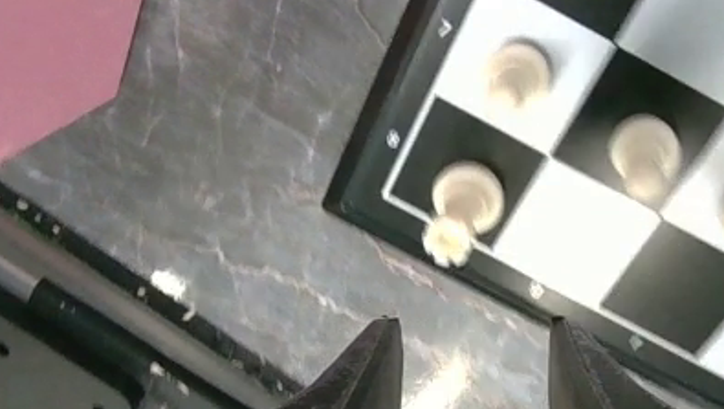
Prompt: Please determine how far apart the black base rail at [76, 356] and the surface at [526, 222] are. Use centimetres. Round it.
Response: 18

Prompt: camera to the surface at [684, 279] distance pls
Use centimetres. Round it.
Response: 19

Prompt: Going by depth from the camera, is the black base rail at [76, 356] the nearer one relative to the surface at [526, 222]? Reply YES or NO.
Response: NO

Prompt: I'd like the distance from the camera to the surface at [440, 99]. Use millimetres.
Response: 193

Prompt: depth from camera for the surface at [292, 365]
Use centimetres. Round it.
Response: 27

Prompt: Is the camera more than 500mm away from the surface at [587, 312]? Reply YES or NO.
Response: NO

